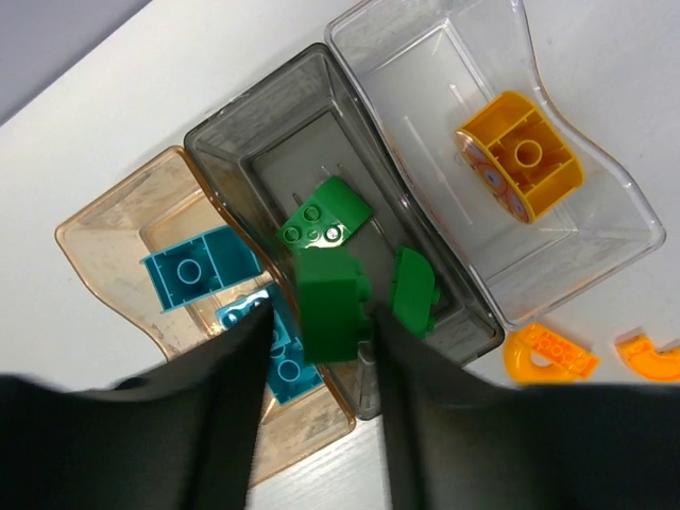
[INFO] closer to viewer the green brick @ (329, 308) vs the orange lego @ (521, 157): The green brick
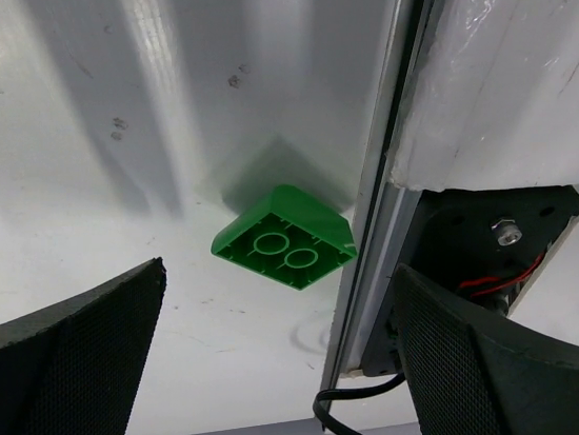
[INFO] closer to viewer the green brick @ (285, 244) vs the metal rail @ (378, 218): The green brick
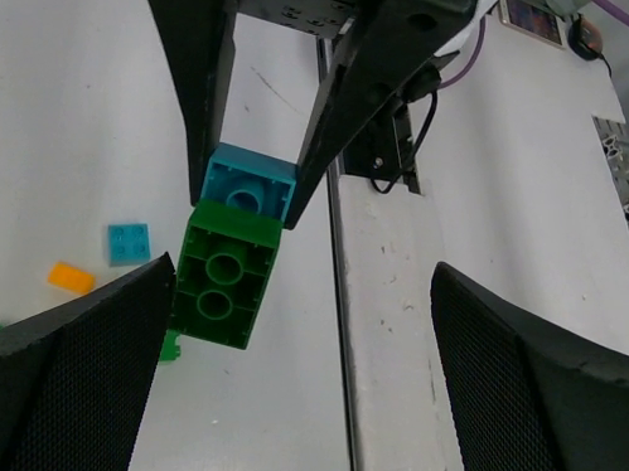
[INFO] closer to viewer the point at (173, 291) vs the teal plate @ (129, 242): The point at (173, 291)
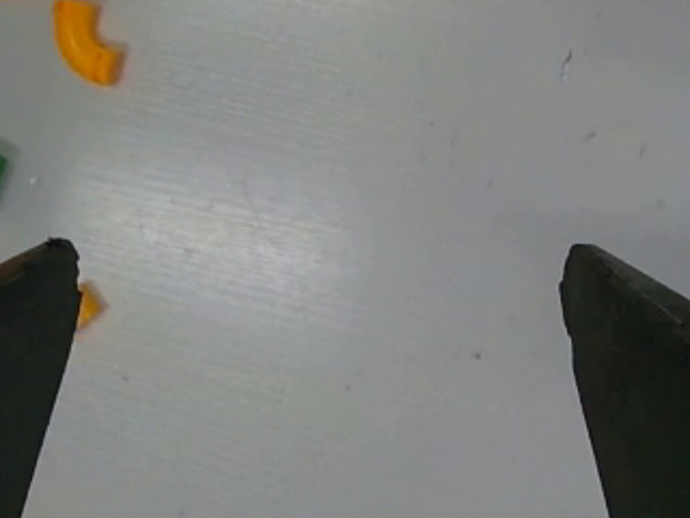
[INFO] closer to viewer the point at (175, 29) vs the point at (26, 473): The point at (26, 473)
